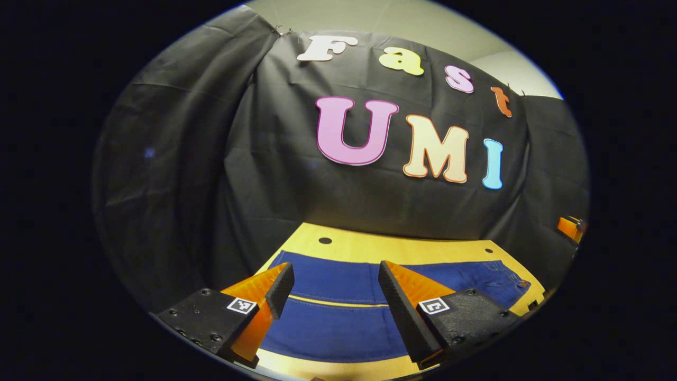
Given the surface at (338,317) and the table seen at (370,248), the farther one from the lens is the table seen at (370,248).
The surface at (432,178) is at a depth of 61 centimeters.
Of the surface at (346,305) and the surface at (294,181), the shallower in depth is the surface at (346,305).
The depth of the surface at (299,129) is 63 centimeters.
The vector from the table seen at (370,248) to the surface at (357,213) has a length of 18 centimeters.
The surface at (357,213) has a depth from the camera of 70 centimeters.
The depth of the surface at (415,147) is 59 centimeters.
